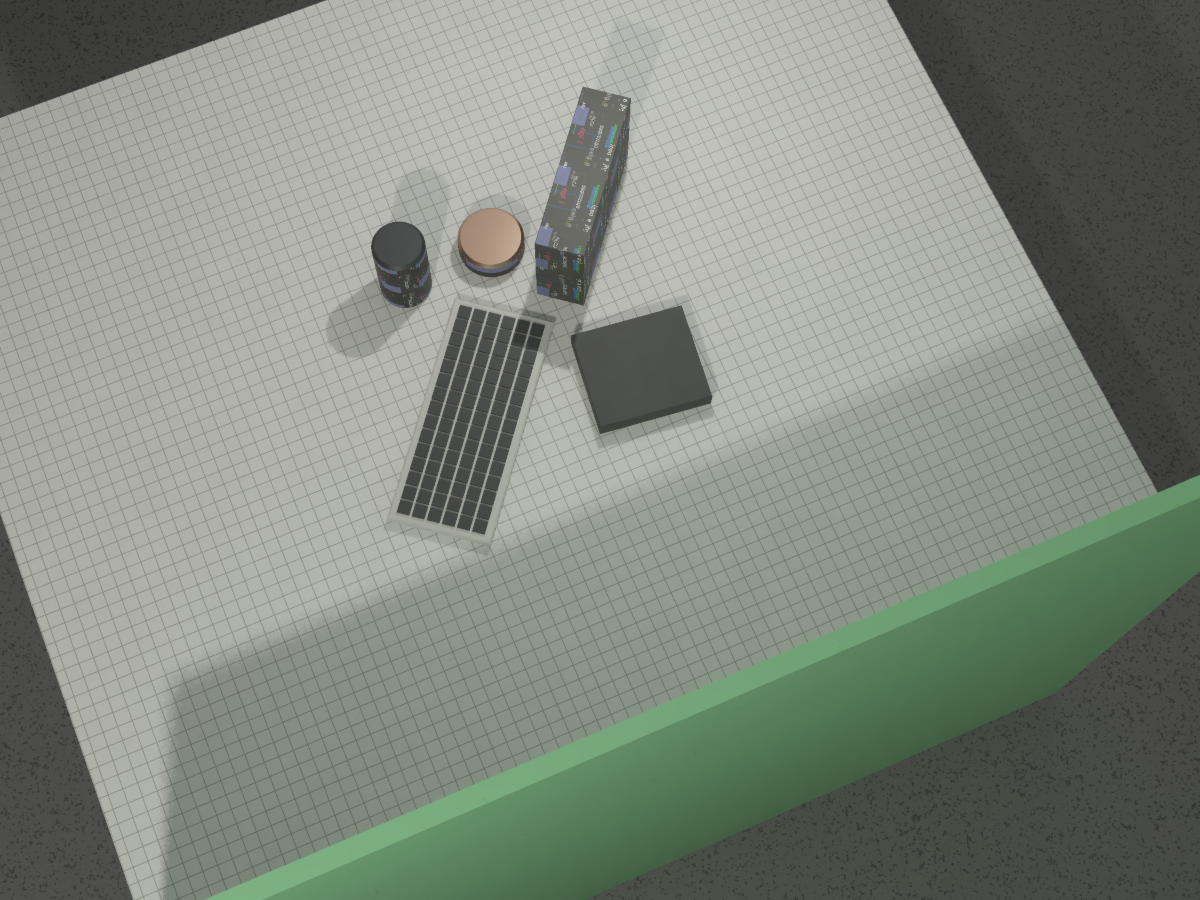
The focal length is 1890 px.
Measured point to point, the can at (402, 264) and the box at (582, 196) are 0.8 ft apart.
The camera's distance to the spot at (652, 374) comes out to 7.7 ft.
The distance from the camera to the can at (402, 264) is 7.5 ft.
From the viewpoint of this photo, the box at (582, 196) is 7.5 ft away.
Measured from the camera, the spot at (431, 480) is 7.6 ft away.
Measured from the camera, the spot at (305, 193) is 8.0 ft away.
